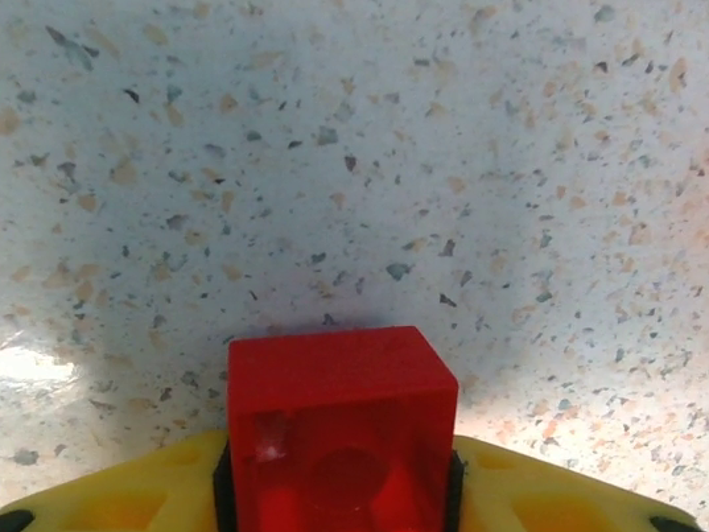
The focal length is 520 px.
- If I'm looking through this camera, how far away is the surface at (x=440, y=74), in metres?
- Its depth is about 0.082 m.
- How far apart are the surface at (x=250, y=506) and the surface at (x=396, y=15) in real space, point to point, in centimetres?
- Close to 7.6 cm.
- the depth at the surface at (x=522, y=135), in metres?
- It's 0.090 m away.
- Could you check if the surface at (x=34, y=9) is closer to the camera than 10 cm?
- yes
